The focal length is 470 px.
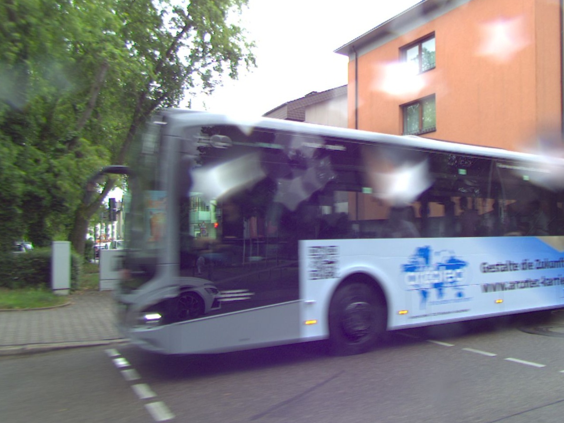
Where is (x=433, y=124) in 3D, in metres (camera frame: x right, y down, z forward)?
(6.85, -3.80, 20.63)

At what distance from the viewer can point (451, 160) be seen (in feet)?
22.9

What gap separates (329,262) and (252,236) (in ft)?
3.45

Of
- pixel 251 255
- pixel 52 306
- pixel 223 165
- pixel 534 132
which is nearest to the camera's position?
pixel 223 165

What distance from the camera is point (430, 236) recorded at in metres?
6.71

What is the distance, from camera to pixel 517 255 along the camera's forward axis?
7.49 m

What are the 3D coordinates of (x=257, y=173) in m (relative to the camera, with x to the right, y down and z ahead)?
(-0.39, -0.60, 7.70)

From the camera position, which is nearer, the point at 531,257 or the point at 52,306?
the point at 531,257

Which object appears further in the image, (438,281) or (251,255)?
(438,281)

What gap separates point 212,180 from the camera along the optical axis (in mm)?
4970

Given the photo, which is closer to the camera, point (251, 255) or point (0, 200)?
point (251, 255)

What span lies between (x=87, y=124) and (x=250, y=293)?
12989mm

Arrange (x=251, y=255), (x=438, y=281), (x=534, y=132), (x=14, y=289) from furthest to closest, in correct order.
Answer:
(x=534, y=132), (x=14, y=289), (x=438, y=281), (x=251, y=255)

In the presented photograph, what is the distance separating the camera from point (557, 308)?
8942 mm

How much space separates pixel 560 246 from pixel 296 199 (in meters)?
5.42

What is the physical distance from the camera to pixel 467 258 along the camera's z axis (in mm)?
7044

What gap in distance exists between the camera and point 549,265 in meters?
7.95

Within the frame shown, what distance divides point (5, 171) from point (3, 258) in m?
2.41

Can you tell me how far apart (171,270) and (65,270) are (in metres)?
7.74

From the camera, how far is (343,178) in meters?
8.51

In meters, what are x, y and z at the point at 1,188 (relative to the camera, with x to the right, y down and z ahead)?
(-7.04, -0.56, 12.31)

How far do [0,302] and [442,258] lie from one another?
853 cm

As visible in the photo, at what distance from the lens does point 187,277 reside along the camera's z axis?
514 centimetres
